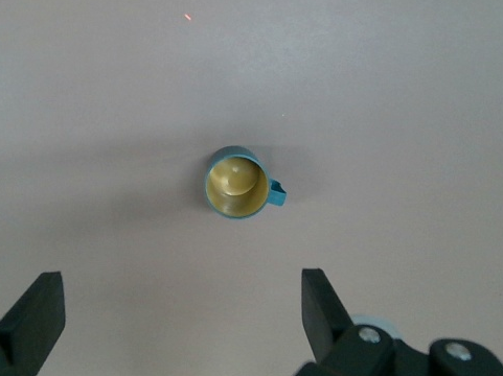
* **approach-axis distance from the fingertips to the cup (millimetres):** 412
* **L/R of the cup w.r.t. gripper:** right
